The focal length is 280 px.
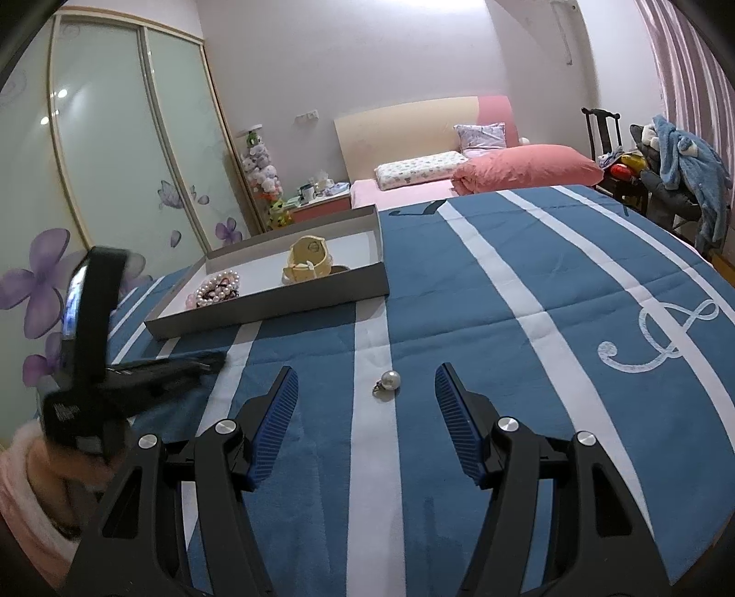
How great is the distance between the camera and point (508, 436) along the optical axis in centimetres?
6.7

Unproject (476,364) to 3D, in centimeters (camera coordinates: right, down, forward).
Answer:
(7.3, 4.5, 17.7)

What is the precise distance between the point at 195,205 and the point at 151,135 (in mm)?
554

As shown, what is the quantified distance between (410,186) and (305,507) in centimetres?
182.6

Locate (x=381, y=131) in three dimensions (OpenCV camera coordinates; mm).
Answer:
(114, -1285, 1915)

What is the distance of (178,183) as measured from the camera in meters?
1.303

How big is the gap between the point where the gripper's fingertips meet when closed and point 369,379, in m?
0.065

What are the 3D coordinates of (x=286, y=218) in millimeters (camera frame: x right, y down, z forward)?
(-638, -630, 2136)

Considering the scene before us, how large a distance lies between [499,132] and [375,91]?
3.357 ft

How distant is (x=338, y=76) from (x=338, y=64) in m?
0.111

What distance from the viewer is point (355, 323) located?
246 mm

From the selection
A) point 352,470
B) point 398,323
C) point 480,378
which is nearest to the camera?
point 352,470

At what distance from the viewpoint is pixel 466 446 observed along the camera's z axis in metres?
0.076

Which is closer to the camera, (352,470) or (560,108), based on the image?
(352,470)

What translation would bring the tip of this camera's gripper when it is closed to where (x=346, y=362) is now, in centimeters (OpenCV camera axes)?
(-1.7, 1.2, 8.1)

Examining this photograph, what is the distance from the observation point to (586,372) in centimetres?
14.1

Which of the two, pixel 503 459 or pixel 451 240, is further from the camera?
pixel 451 240

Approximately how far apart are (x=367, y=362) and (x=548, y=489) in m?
0.151

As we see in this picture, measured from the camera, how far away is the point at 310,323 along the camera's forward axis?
26.2cm

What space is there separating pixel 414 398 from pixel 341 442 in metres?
0.053

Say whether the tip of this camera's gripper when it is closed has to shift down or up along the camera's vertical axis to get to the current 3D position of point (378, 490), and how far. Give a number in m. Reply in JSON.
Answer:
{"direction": "down", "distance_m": 0.064}

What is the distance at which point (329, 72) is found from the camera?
168.2 cm

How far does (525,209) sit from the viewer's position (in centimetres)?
37.3

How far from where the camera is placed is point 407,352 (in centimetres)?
20.3

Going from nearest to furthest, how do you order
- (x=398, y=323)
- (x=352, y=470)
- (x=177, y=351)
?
(x=352, y=470)
(x=398, y=323)
(x=177, y=351)

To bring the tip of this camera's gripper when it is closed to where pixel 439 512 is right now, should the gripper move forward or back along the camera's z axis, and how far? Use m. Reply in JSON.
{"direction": "back", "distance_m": 0.023}

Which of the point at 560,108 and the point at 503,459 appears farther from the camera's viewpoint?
the point at 560,108
